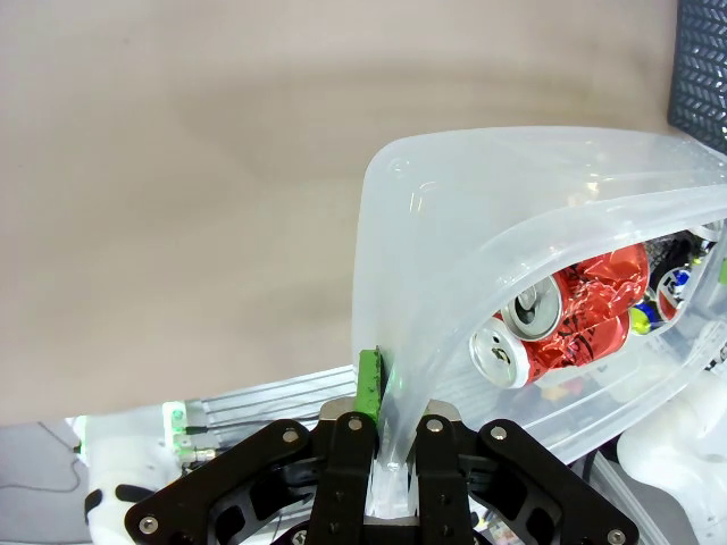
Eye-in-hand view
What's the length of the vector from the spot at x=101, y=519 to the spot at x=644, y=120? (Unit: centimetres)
80.6
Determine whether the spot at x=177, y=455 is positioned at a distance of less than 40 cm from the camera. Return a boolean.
False
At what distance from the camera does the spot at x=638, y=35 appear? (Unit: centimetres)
32.2
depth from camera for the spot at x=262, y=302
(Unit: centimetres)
35.7
